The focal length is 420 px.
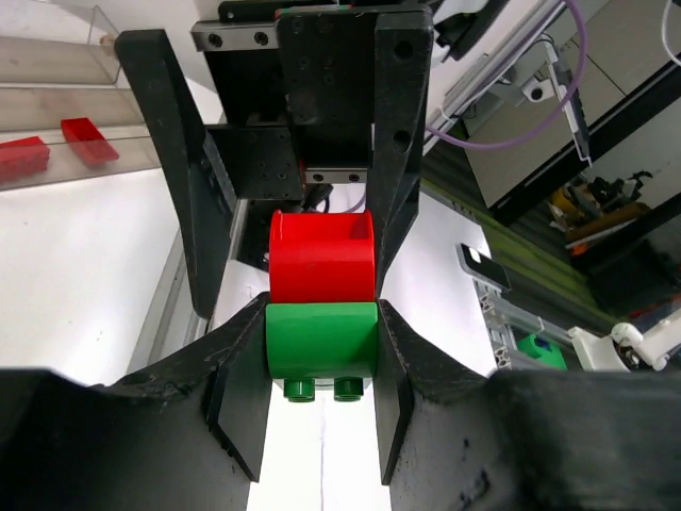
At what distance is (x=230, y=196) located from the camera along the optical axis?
8.96 inches

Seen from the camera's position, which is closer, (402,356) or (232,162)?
(402,356)

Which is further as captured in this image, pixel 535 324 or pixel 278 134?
pixel 535 324

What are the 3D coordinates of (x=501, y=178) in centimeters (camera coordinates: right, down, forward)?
(146.3, -73.5, 378.1)

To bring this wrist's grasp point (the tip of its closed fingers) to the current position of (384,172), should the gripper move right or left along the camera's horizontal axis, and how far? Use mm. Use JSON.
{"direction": "right", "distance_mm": 24}

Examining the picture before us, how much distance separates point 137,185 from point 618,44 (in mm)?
3747

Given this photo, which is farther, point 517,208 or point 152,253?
point 517,208

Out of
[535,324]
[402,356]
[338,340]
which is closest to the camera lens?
[402,356]

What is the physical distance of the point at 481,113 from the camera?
4137 millimetres

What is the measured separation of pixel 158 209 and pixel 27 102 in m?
0.193

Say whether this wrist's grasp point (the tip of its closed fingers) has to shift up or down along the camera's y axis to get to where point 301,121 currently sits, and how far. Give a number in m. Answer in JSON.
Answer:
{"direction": "up", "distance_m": 0.080}

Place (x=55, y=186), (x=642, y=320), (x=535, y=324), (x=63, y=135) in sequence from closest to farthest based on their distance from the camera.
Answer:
1. (x=55, y=186)
2. (x=63, y=135)
3. (x=535, y=324)
4. (x=642, y=320)

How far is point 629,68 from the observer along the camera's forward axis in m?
2.968

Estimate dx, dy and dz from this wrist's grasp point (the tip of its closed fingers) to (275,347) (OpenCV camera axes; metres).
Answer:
(-0.013, 0.008, -0.031)

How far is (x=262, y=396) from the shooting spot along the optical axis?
116 millimetres

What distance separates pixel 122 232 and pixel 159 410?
1.551 ft

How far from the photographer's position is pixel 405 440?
0.213 feet

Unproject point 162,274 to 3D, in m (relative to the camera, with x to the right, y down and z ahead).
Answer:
(-0.200, 0.017, 0.467)

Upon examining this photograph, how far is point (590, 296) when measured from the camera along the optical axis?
159.33 inches

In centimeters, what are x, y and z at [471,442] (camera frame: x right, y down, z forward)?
(1.4, 1.9, 4.4)

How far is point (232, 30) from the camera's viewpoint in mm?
170

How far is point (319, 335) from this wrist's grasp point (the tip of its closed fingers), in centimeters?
3.1

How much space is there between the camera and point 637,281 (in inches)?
152.93

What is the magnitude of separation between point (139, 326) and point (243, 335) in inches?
14.44

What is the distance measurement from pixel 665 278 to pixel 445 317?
404.0cm

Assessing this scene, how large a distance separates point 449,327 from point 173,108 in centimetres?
64.1

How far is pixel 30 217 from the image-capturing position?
41.6 cm
